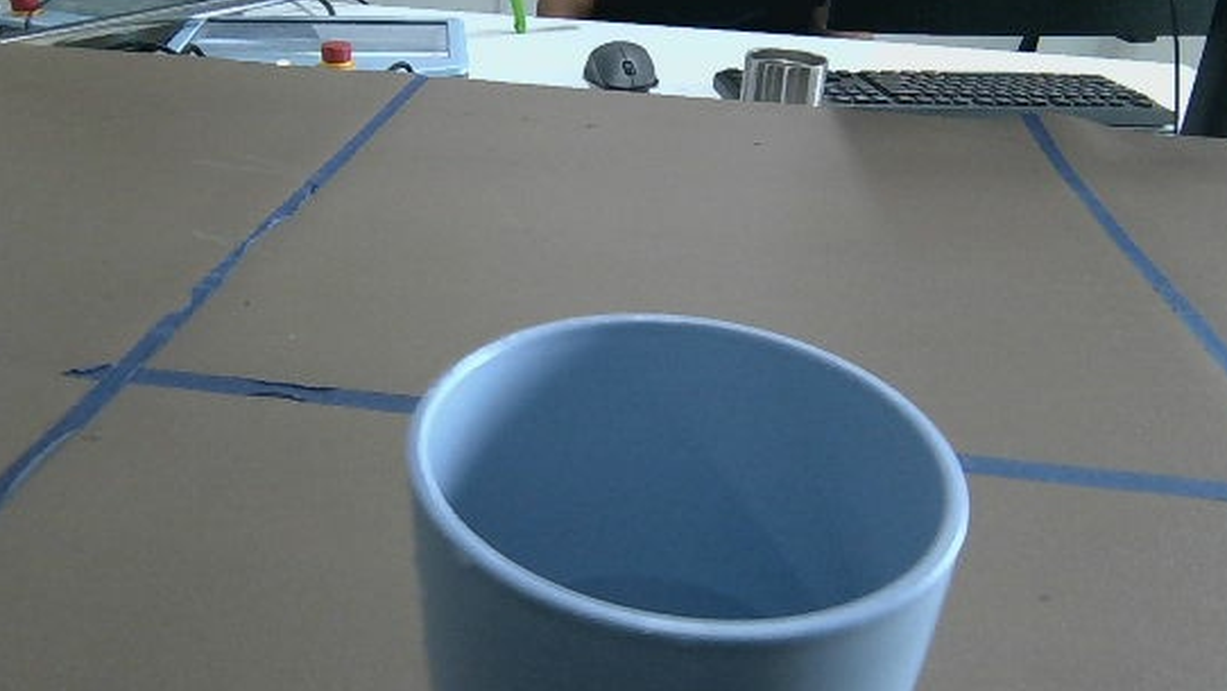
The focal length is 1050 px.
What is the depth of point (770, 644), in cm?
11.7
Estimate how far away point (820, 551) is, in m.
0.183
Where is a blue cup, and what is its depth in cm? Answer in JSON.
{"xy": [691, 529], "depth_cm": 19.4}
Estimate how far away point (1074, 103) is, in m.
1.044
